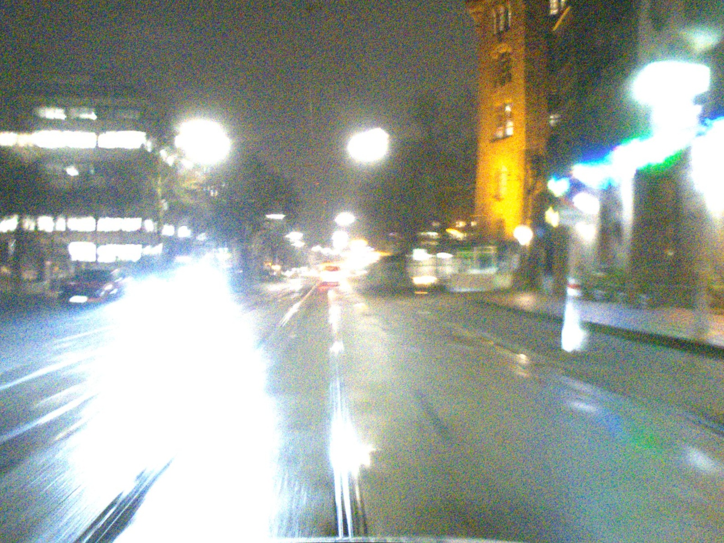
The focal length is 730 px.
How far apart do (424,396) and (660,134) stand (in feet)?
26.3

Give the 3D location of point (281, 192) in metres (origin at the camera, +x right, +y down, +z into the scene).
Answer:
(-7.98, -7.45, 71.86)

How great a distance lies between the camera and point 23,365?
11.7 m

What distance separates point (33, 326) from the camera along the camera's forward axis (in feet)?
66.9

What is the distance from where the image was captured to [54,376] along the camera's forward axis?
10.5 meters

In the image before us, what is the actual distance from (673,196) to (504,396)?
1592 centimetres

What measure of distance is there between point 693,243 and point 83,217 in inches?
1418

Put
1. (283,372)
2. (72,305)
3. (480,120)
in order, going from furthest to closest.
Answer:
1. (480,120)
2. (72,305)
3. (283,372)

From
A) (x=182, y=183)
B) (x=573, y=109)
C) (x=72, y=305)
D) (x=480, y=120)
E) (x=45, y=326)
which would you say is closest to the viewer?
(x=45, y=326)

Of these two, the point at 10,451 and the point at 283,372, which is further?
the point at 283,372

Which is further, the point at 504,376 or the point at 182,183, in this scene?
the point at 182,183

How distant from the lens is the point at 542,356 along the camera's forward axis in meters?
13.9

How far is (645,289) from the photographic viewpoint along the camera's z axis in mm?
24134

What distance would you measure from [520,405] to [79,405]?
5089mm

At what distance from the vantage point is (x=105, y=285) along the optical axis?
2678 centimetres

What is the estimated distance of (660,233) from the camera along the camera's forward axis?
922 inches

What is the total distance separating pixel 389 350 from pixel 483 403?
19.1ft

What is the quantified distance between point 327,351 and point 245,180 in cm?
5727

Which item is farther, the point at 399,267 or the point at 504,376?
the point at 399,267

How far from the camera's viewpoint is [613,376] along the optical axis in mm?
10752

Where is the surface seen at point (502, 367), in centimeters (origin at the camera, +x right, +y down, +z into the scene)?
(233, 151, 1215)

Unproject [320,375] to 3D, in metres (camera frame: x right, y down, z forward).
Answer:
(-0.62, 1.47, 10.83)

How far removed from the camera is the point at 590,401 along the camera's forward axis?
904 cm
